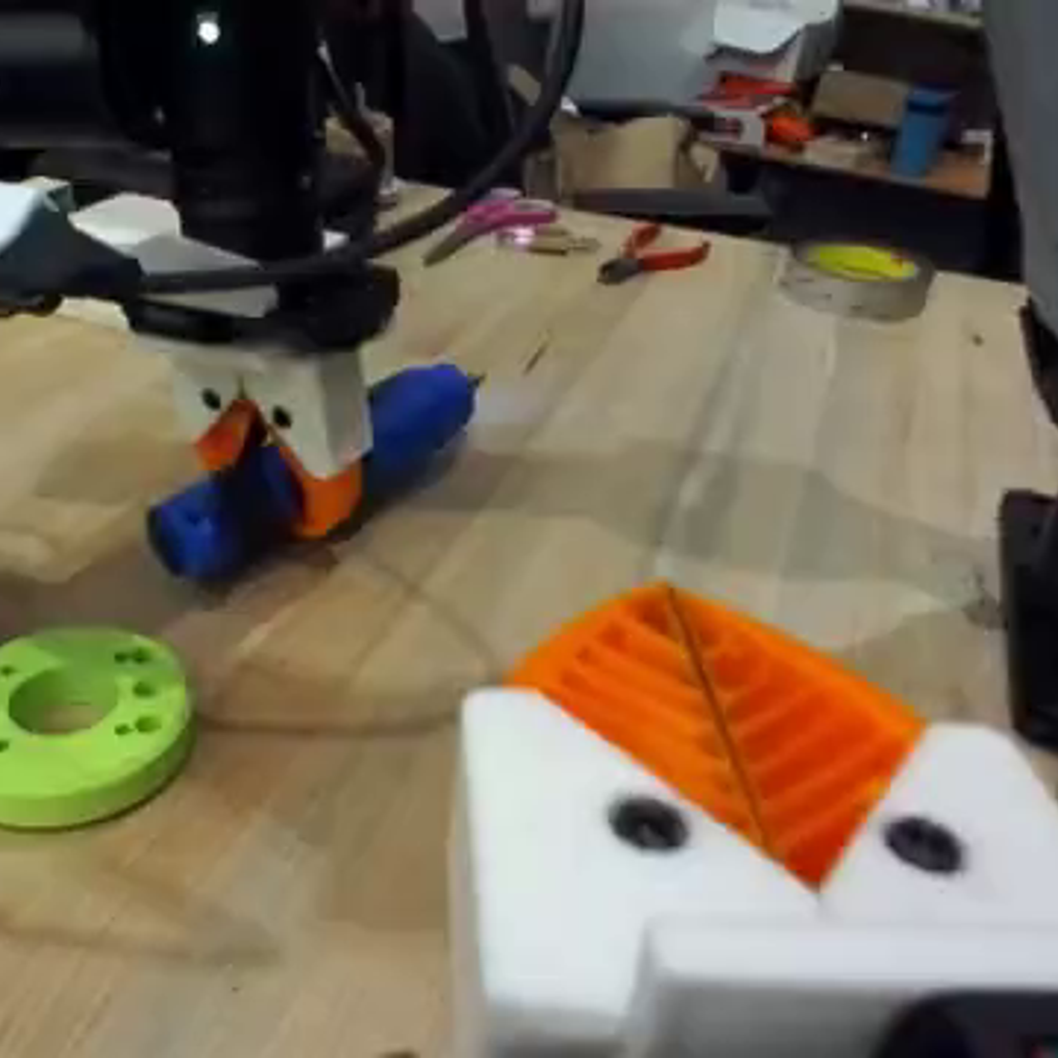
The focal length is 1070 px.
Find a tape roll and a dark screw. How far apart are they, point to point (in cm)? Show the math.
Tape roll: pixel (862, 280), depth ≈ 78.5 cm
Dark screw: pixel (645, 821), depth ≈ 11.6 cm
Difference in the image plane ≈ 37.7 cm
Depth difference = 78.5 - 11.6 = 66.9 cm
Straight-line distance = √(difference in the image plane² + depth difference²) = √(37.7² + 66.9²) = 76.8 cm
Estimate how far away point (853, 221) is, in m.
2.024
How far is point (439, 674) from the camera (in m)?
0.431
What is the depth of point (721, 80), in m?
2.285
